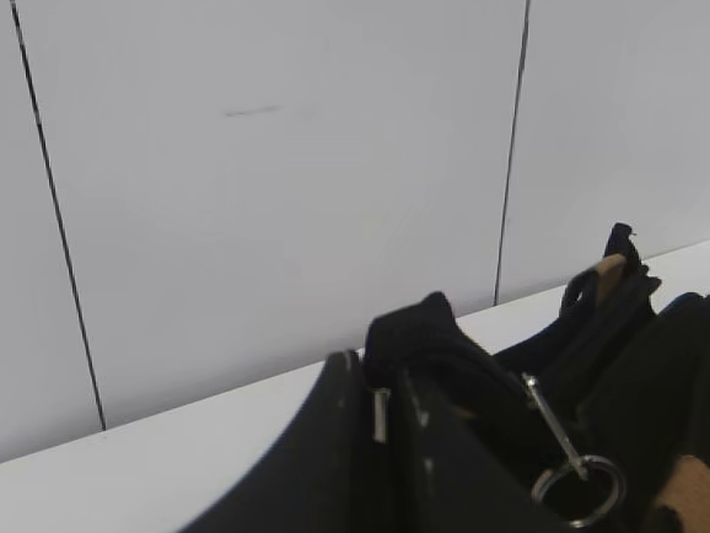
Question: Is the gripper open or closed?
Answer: Can't tell; no gripper is clearly visible.

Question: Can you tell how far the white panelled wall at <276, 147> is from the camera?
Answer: Close to 476 millimeters.

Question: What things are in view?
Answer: Black fabric items with some brown parts, a metal ring, a white surface and a pale panelled wall.

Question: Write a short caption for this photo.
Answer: Dark fabric items with metal hardware in front of a plain, light-coloured background.

